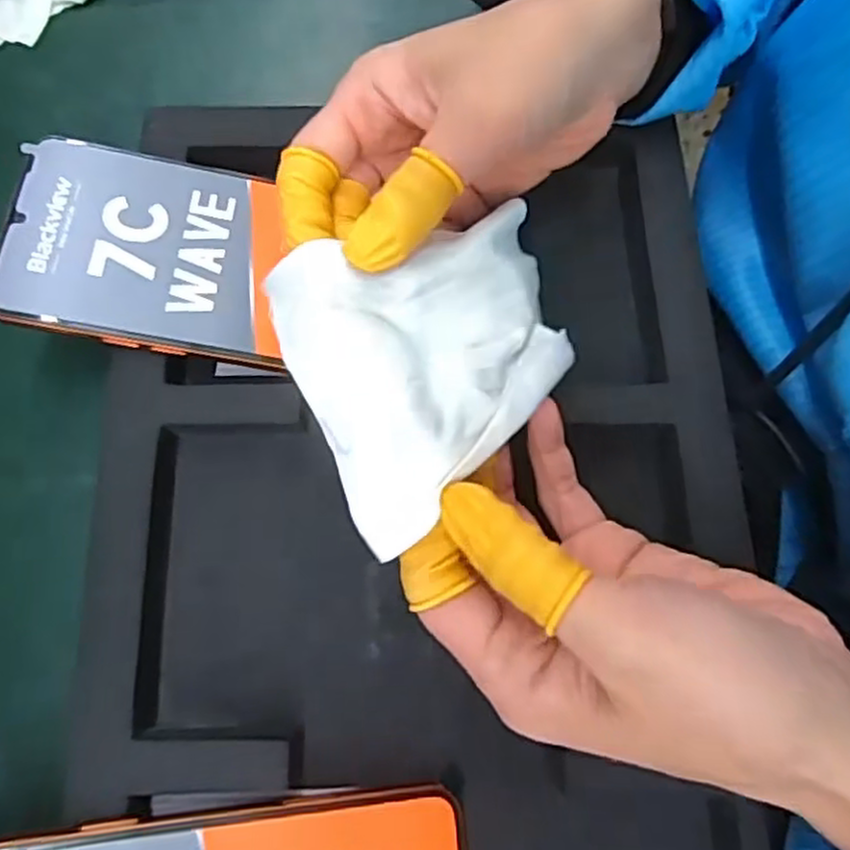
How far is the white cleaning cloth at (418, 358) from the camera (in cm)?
23.1
